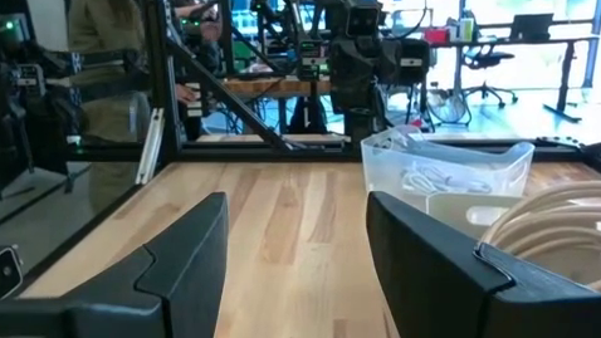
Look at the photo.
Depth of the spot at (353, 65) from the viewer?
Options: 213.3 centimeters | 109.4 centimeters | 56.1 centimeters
56.1 centimeters
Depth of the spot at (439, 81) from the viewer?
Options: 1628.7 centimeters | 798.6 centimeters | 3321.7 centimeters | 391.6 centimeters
391.6 centimeters
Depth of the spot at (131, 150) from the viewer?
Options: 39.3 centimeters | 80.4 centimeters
80.4 centimeters
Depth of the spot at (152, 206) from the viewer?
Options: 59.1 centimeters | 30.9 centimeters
59.1 centimeters
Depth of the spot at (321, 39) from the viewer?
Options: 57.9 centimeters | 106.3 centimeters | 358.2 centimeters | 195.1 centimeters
57.9 centimeters
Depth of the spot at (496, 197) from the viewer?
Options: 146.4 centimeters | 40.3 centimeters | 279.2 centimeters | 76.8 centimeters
40.3 centimeters
